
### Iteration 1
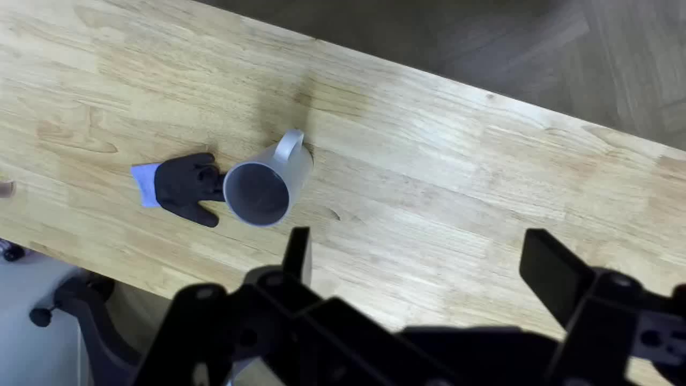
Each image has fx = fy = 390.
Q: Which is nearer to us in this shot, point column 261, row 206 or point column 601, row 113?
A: point column 261, row 206

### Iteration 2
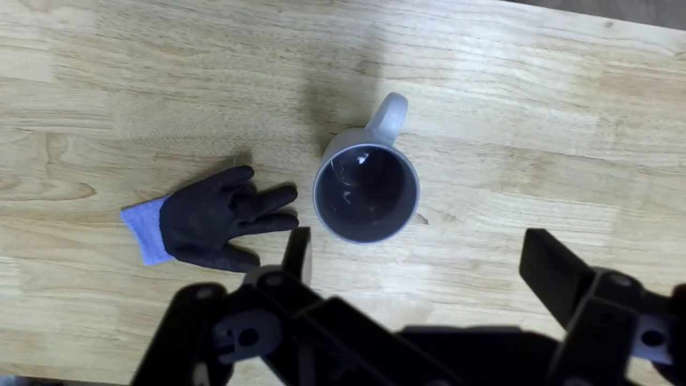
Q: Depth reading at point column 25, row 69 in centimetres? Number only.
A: 39.0
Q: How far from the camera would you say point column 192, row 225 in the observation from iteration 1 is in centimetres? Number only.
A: 65.8
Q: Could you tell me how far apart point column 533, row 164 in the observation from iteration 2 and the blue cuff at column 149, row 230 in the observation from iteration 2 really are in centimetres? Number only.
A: 43.6
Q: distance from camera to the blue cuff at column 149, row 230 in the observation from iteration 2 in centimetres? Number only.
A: 44.3
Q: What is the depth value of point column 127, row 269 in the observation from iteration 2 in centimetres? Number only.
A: 46.4
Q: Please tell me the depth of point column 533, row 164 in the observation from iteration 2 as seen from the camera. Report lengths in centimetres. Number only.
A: 43.7
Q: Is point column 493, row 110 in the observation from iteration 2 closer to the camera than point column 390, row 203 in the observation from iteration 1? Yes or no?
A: yes
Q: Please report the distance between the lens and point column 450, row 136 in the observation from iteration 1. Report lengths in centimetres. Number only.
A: 51.9
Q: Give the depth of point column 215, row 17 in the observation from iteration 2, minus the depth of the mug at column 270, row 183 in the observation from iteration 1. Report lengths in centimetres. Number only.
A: -18.1
